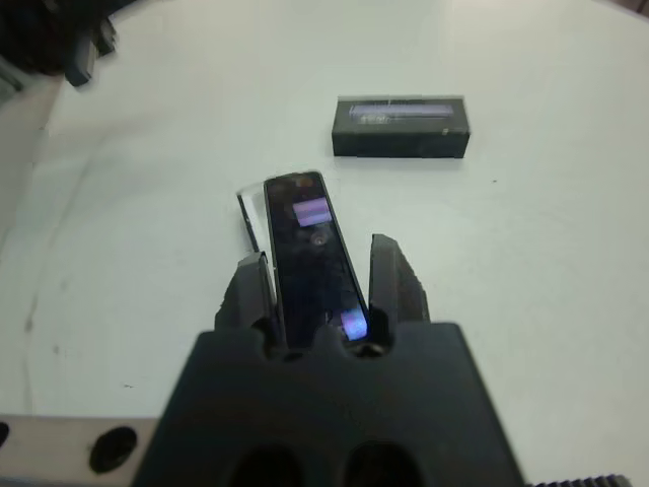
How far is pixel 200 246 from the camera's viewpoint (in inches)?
8.95

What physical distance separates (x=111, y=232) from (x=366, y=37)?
0.396 m

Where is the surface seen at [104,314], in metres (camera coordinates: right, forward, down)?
(-0.156, 0.202, 0.036)

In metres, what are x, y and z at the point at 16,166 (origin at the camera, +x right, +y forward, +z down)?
(-0.340, 0.310, -0.100)

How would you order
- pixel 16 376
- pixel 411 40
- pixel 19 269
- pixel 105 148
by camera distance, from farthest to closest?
pixel 411 40 → pixel 105 148 → pixel 19 269 → pixel 16 376

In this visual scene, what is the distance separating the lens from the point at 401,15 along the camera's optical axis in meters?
0.438

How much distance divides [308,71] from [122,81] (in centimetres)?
25.4

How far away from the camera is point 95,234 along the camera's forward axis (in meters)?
0.244

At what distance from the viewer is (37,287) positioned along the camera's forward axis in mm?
220

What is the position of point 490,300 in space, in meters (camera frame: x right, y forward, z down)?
(0.095, 0.184, 0.025)

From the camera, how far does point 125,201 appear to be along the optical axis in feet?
0.862

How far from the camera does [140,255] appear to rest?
0.747 ft

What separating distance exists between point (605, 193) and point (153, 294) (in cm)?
33.6

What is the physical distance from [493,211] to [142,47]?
1.848 feet

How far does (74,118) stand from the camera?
35.3 cm

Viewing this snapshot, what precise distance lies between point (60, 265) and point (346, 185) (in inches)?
9.15

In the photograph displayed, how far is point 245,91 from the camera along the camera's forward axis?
13.85 inches

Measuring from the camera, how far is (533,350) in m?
0.166

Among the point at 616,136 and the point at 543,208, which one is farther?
the point at 616,136

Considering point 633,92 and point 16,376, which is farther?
point 633,92

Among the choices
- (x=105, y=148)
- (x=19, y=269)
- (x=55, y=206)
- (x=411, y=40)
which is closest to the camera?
(x=19, y=269)

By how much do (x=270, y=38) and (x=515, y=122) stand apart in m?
0.362

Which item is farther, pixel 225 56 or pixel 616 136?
pixel 225 56
